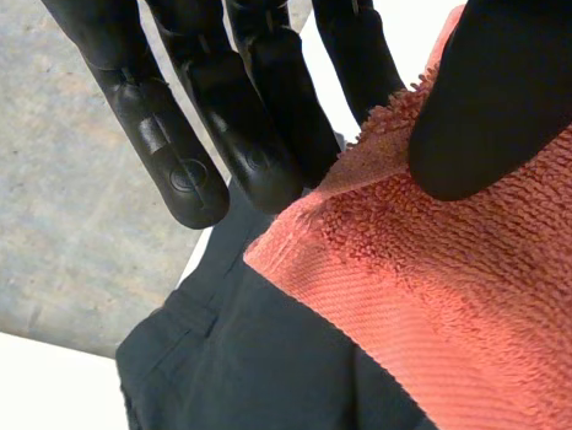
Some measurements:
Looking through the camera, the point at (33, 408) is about 48.1 cm away.
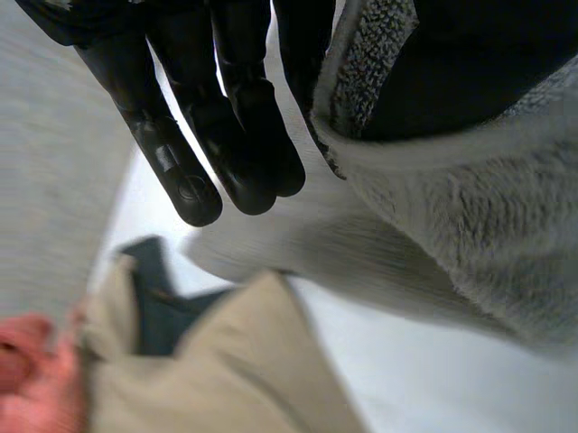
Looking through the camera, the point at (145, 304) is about 31.2 cm away.
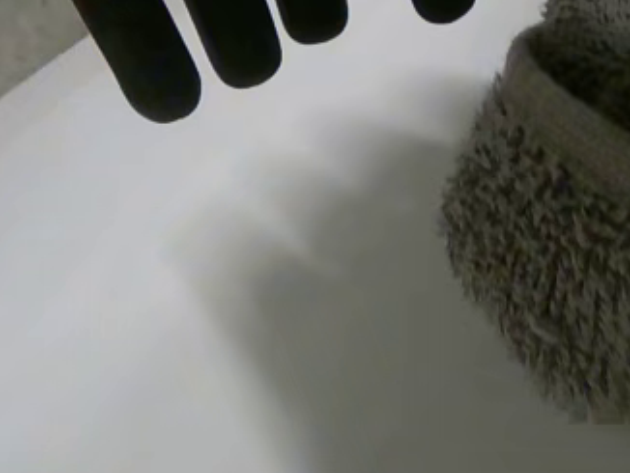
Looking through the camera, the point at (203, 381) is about 17.4 cm away.
